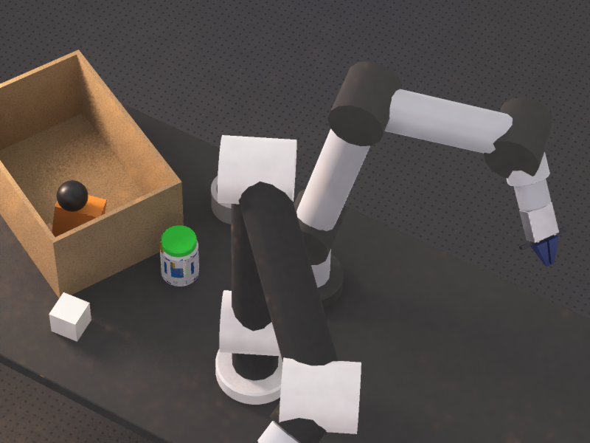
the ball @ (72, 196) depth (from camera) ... 3.42 m
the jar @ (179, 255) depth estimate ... 3.42 m
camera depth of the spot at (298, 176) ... 4.54 m
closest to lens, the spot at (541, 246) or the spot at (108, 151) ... the spot at (541, 246)
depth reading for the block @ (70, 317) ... 3.39 m
